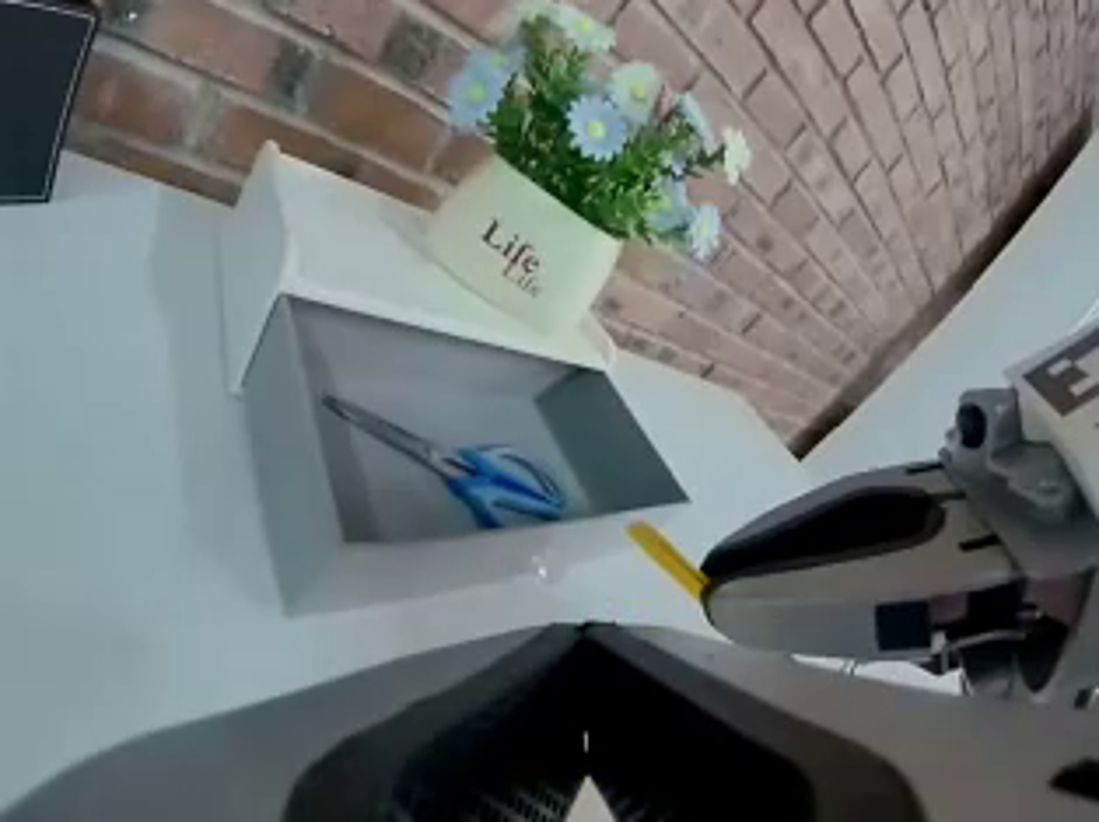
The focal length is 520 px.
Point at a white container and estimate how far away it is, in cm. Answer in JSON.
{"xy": [502, 232], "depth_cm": 31.4}
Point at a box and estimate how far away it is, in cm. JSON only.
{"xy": [362, 522], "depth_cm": 22.6}
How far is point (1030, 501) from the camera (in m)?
0.132
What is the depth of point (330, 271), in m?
0.238
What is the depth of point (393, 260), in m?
0.290
